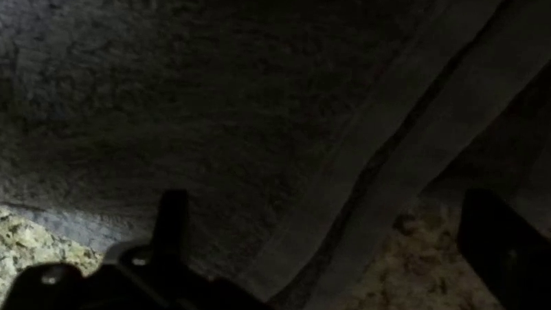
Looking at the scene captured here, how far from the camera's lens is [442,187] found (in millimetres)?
219

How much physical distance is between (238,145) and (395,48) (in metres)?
0.068

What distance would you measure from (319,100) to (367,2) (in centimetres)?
4.0

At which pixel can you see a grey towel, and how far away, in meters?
[121,50], 0.147 meters

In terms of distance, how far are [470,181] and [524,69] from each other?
5.8 cm

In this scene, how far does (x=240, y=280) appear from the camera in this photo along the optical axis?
9.37 inches

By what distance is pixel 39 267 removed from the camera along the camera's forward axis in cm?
10.3

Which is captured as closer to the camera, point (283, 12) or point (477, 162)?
point (283, 12)

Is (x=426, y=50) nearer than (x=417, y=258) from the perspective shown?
Yes

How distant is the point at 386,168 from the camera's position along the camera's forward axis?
0.694 feet

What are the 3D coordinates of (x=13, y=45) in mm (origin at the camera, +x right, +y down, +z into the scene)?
(-75, -32, 140)

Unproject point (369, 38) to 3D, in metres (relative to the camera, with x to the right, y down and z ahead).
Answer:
(0.030, -0.037, 0.166)

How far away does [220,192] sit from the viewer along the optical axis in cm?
21.2

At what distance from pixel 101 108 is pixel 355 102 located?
0.090m

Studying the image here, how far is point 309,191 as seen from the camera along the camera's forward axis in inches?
8.35

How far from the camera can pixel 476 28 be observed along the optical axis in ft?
0.546

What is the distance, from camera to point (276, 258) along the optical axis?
232 millimetres

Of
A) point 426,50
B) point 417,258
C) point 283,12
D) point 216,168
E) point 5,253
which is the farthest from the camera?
point 5,253
